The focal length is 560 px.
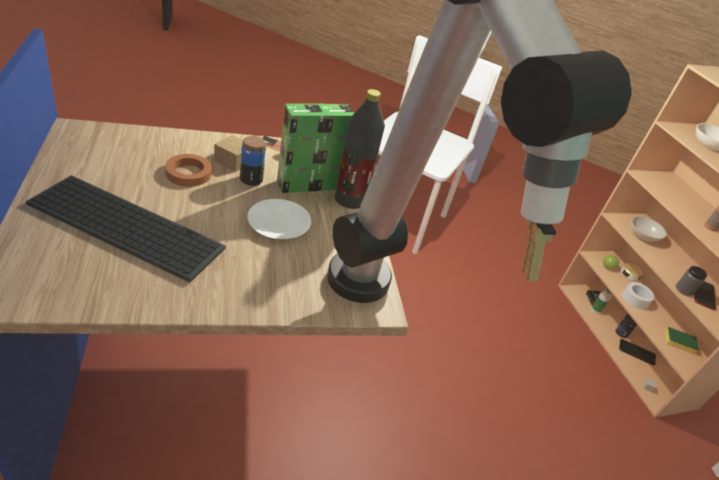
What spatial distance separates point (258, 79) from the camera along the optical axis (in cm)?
381.7

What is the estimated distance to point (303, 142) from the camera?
54.17 inches

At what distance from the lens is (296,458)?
1811mm

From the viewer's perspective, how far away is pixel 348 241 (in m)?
1.14

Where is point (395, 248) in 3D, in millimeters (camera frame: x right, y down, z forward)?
(74, 18, 1159)

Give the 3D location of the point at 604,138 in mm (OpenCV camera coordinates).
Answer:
(1628, -674, 3691)

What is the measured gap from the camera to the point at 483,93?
100.60 inches

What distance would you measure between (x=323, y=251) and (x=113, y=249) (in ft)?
1.51

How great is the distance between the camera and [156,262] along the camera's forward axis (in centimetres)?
116.9

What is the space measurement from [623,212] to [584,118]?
2024mm

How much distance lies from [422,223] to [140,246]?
5.259ft

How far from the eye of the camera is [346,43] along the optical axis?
13.952 ft

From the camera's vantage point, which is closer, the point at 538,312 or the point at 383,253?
the point at 383,253

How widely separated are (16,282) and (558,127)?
1.02m

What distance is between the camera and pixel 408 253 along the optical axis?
2706 mm

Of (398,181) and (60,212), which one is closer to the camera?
(398,181)

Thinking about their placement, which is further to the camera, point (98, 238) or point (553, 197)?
point (98, 238)

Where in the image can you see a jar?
(252,160)
